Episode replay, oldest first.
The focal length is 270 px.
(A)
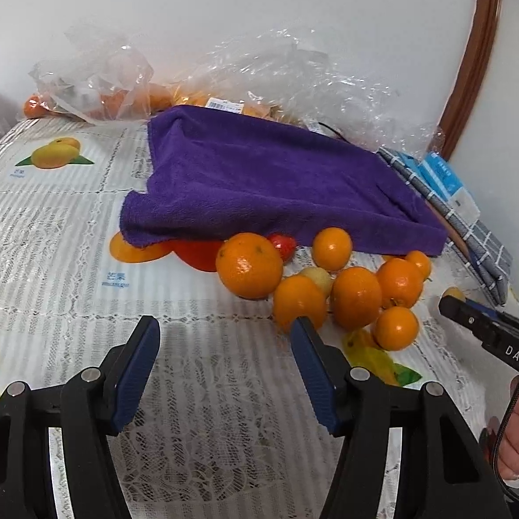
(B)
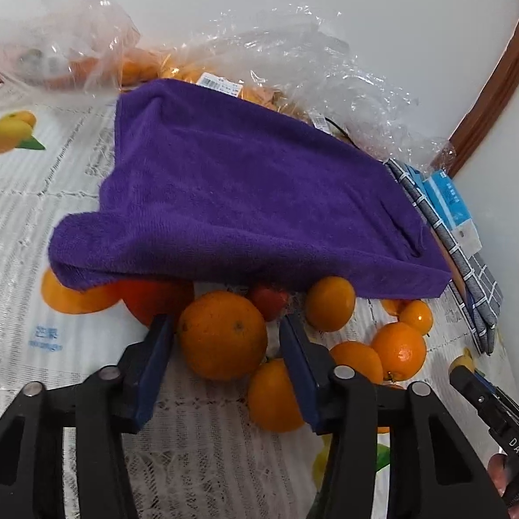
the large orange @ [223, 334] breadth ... 3.8 centimeters
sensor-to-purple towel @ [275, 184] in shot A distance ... 27.8 centimeters
